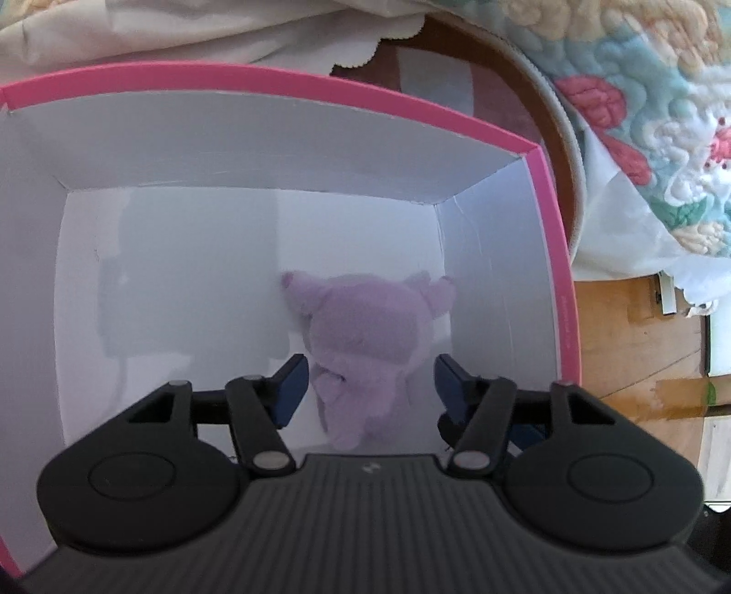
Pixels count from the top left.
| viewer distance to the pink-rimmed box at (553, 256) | 17 centimeters |
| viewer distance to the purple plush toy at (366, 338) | 20 centimeters |
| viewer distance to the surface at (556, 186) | 21 centimeters |
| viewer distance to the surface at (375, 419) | 21 centimeters |
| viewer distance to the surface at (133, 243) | 17 centimeters |
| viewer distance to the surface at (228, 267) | 19 centimeters |
